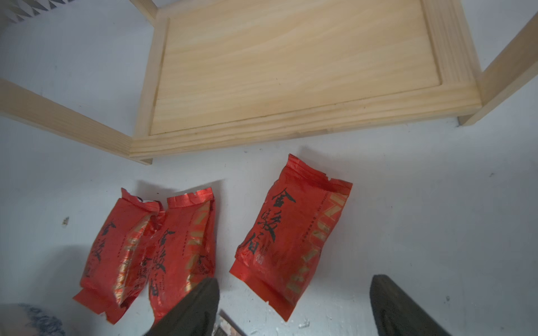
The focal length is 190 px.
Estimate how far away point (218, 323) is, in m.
0.150
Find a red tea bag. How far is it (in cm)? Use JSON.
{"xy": [183, 257], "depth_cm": 14.3}
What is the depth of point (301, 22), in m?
0.181
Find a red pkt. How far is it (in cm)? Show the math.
Pixel: (279, 251)
Endpoints: (257, 218), (320, 253)
Span in pixels = sqrt((320 - 257)^2 + (253 - 218)^2) = 72 px
Real span: about 4.8 cm
Depth = focal length * real span / span in pixels = 190 * 4.8 / 72 = 12.7 cm
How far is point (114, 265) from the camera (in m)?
0.157
